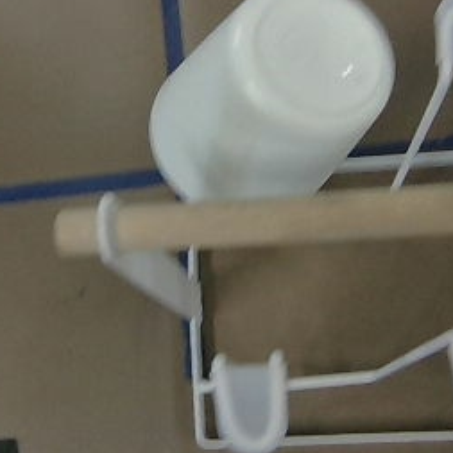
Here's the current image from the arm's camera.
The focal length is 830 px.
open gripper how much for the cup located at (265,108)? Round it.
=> 6 cm
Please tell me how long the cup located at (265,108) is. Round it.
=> 10 cm
